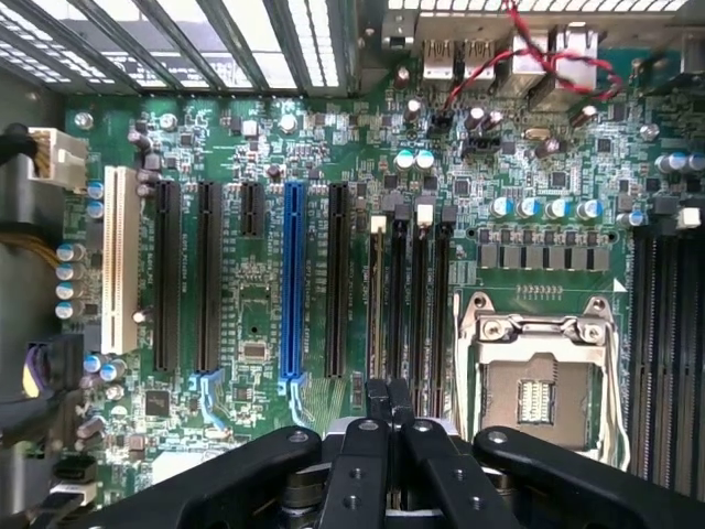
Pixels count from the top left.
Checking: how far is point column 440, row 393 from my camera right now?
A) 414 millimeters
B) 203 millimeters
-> B)
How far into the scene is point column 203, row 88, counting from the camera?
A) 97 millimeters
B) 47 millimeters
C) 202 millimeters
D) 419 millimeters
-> C)
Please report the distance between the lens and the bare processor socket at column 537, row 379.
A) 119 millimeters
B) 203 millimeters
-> B)
